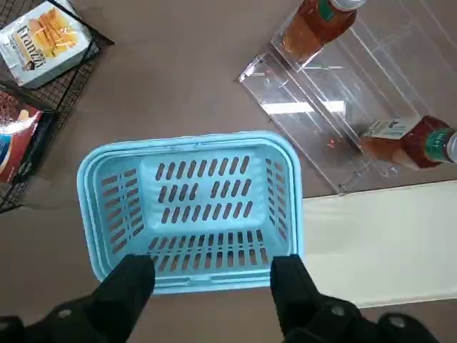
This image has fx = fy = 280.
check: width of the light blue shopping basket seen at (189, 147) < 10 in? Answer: no
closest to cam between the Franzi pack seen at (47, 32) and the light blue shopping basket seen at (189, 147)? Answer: the light blue shopping basket
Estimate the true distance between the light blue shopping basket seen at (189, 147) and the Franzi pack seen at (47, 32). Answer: 34.9 cm
